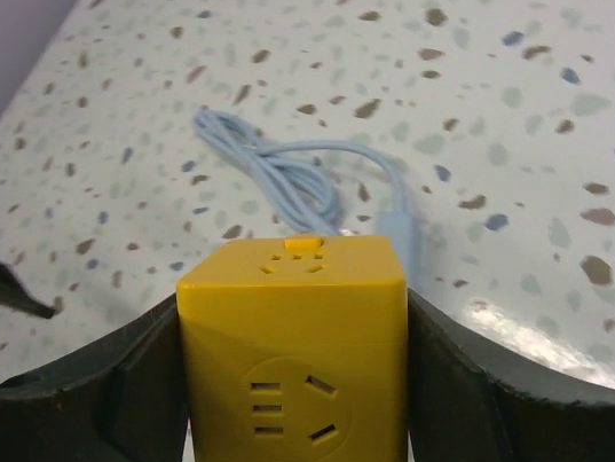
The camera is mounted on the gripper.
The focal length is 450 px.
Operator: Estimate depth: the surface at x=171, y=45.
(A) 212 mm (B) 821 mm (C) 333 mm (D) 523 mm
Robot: (D) 523 mm
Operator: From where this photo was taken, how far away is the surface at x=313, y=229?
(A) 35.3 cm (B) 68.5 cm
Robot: (A) 35.3 cm
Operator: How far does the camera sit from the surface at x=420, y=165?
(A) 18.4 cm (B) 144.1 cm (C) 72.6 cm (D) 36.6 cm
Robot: (D) 36.6 cm
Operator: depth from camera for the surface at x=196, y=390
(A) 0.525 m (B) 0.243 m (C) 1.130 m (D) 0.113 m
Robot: (D) 0.113 m
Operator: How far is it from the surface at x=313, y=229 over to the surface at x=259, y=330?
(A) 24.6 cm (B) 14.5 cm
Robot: (A) 24.6 cm
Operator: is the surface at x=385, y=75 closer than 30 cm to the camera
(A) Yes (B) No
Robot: (B) No
